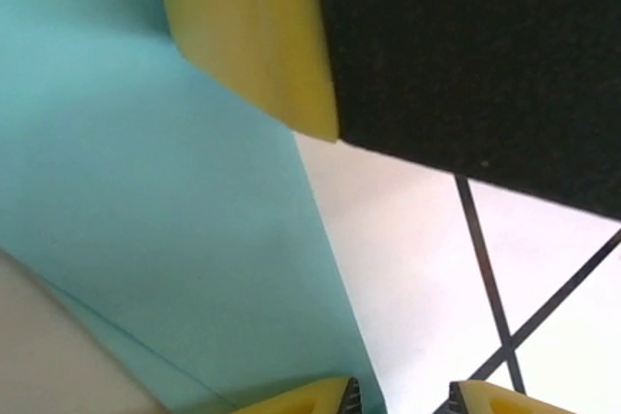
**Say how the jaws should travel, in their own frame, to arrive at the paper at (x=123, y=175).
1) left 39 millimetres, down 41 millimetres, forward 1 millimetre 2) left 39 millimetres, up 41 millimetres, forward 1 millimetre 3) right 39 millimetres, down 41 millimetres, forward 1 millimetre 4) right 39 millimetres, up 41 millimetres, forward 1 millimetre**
2

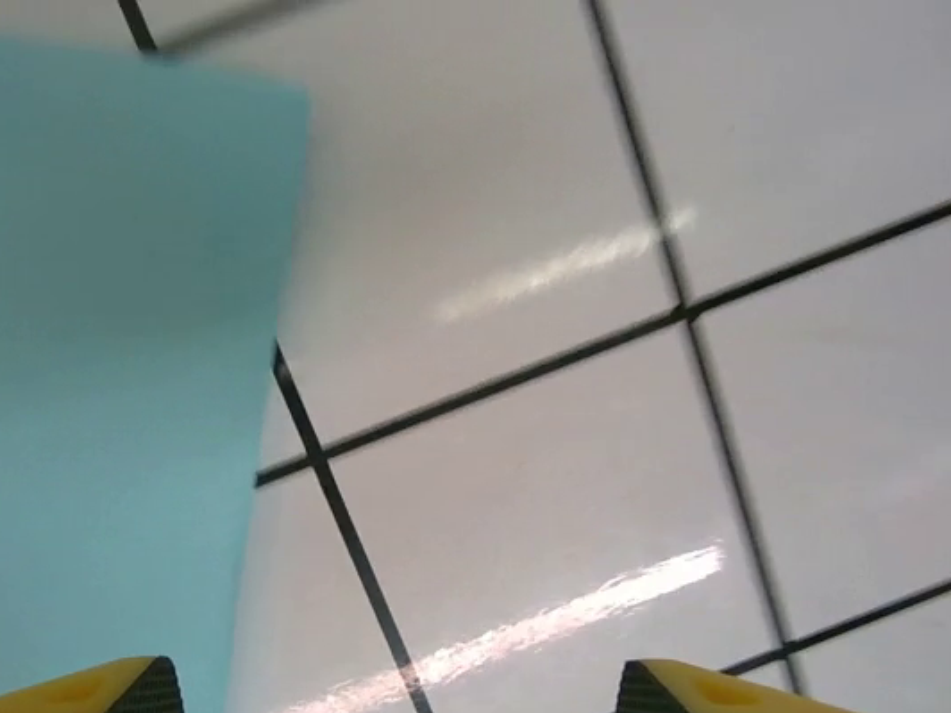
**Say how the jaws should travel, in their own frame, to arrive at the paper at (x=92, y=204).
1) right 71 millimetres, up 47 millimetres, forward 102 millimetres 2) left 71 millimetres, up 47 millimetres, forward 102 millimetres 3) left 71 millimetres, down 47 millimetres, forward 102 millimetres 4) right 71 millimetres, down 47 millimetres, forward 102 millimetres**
2

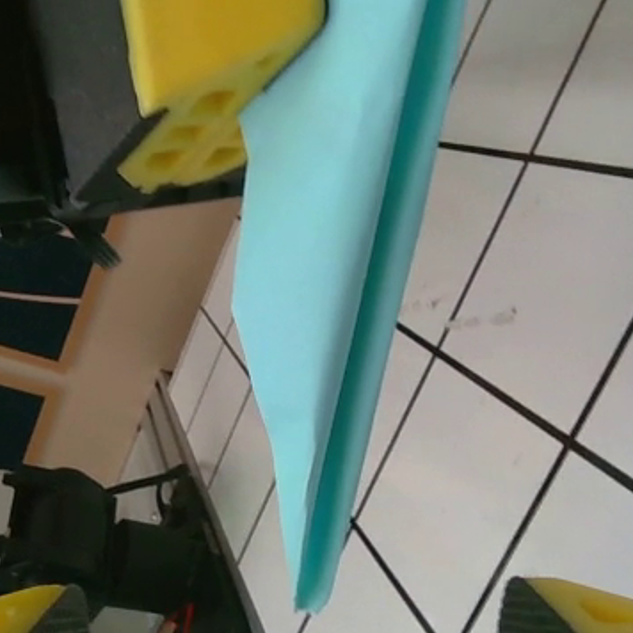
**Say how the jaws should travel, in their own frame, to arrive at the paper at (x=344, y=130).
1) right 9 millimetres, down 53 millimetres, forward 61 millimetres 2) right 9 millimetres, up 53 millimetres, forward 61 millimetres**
2

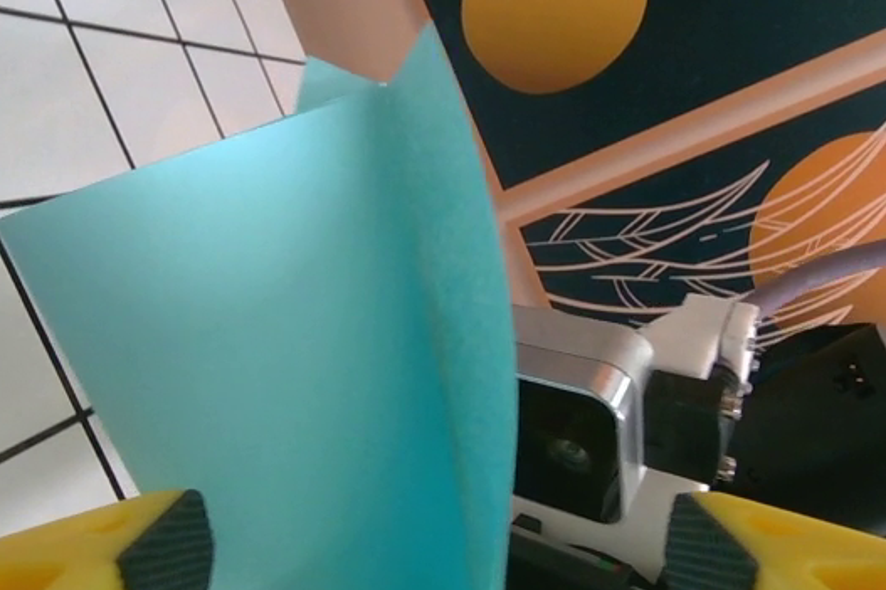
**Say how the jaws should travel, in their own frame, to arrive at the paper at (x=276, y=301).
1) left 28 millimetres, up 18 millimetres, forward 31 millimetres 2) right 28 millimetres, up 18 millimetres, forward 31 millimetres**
1

